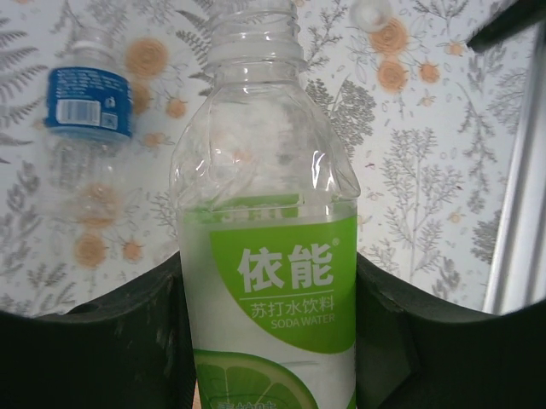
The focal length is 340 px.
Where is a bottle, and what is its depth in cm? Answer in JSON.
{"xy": [88, 106], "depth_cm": 25.2}
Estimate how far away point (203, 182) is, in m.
0.094
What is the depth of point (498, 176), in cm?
32.8
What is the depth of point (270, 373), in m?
0.095
